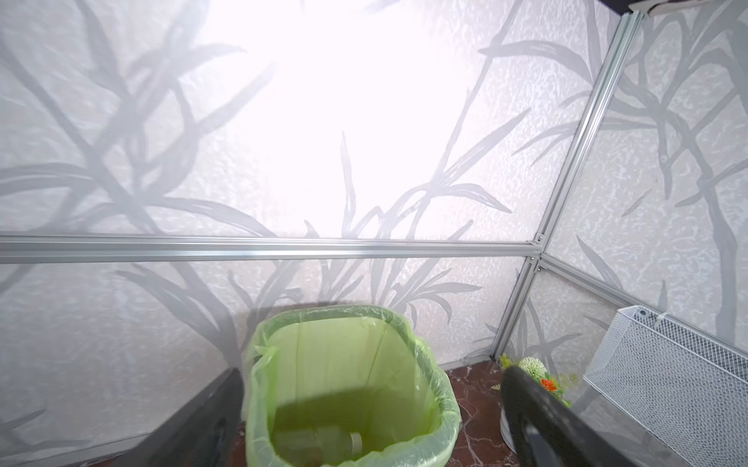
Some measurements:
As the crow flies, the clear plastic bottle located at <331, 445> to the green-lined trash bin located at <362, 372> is one hundred thirty-five millimetres.
